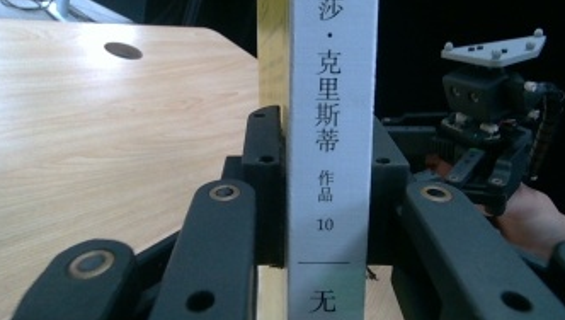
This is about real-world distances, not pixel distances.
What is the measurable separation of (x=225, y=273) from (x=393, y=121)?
0.271 metres

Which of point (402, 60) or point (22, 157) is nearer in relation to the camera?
point (22, 157)

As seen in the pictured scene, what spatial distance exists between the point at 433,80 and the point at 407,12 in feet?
0.771

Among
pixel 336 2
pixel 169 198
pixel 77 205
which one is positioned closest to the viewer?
pixel 336 2

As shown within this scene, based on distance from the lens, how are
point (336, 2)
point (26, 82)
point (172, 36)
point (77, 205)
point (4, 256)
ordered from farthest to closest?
point (172, 36)
point (26, 82)
point (77, 205)
point (4, 256)
point (336, 2)

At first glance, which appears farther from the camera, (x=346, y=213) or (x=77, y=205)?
(x=77, y=205)

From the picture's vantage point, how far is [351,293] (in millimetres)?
78

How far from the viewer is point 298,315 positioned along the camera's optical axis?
78 mm

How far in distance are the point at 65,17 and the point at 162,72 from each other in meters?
1.740

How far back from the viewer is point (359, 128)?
7.2 centimetres

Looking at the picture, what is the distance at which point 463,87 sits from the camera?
24.9 centimetres

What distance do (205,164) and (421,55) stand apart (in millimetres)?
1022

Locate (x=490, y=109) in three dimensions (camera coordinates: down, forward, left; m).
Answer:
(-0.033, 0.237, -0.136)

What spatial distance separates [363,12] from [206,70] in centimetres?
50.9

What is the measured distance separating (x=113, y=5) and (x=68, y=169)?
1.931 m

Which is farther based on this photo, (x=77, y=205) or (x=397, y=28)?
(x=397, y=28)

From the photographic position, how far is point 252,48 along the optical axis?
1.651m

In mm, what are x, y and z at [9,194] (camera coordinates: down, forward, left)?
(24, 252, 186)

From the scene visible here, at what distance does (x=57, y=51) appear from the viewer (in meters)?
0.424

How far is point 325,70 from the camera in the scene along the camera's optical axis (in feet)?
0.230

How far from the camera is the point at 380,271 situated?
1.114 feet

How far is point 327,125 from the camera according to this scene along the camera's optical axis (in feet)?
0.236

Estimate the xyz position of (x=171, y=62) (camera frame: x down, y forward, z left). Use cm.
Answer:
(-14.0, 52.0, 15.9)
